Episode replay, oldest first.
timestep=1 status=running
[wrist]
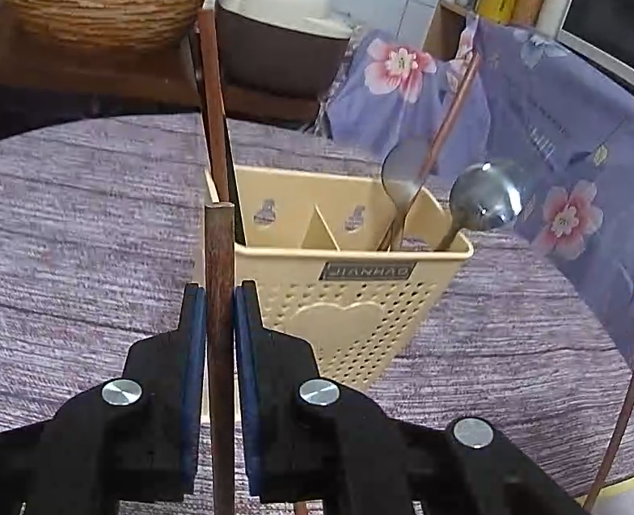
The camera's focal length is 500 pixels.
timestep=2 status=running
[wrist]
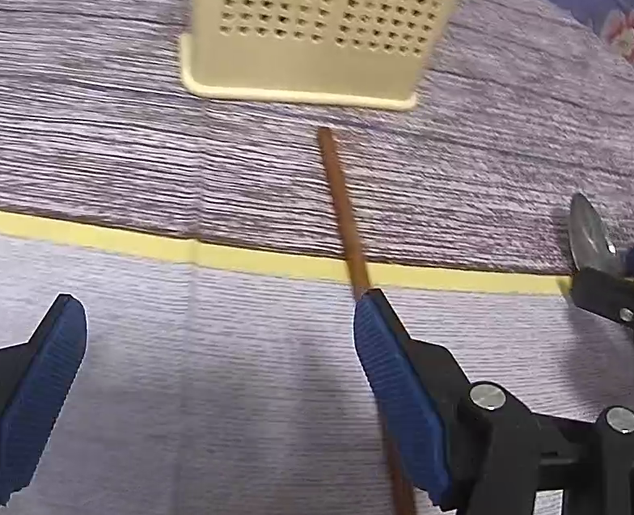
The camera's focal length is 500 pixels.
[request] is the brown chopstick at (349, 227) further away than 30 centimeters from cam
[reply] No.
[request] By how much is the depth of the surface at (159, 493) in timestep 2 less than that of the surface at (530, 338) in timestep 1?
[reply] 35.2 centimeters.
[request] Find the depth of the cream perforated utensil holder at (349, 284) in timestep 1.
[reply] About 24.8 centimeters.
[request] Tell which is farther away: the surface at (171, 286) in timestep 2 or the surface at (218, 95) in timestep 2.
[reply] The surface at (218, 95) in timestep 2.
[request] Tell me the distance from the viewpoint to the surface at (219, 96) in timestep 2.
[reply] About 23.2 centimeters.
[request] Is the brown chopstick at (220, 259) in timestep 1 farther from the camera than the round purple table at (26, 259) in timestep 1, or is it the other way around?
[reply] The round purple table.
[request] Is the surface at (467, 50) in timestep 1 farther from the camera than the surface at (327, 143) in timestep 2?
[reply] Yes.
